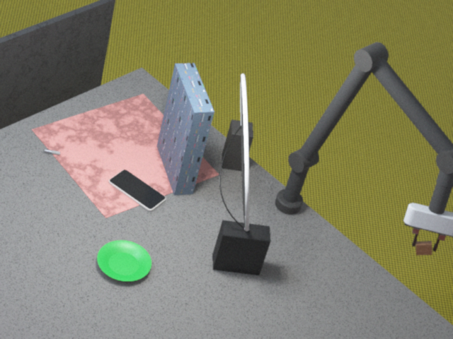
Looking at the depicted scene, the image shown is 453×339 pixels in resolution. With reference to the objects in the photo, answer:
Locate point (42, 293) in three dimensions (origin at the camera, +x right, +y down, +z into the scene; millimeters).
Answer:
(-463, 313, 2971)

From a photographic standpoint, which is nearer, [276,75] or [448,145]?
[448,145]

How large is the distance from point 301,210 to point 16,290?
0.88 metres

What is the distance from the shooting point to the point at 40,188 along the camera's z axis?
3.24m

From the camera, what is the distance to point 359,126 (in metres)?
5.04

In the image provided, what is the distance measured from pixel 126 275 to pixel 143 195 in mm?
301

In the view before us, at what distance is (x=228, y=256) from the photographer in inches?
122.53

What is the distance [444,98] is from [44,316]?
2865mm

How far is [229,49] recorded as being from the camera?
5242mm

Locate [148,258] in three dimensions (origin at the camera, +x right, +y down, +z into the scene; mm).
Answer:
(-206, 234, 3110)

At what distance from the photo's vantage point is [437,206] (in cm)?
297.5

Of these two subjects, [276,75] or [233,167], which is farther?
[276,75]

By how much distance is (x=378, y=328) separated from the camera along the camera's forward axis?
3.12 meters

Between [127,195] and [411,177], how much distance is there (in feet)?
6.21

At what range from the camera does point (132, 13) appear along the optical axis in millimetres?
5292

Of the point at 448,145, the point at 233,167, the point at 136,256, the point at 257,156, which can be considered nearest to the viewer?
the point at 448,145

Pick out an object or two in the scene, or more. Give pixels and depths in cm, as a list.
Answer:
- plate (124, 260): 310.2 cm
- block (423, 248): 303.5 cm

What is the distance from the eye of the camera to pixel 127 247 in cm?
312.9
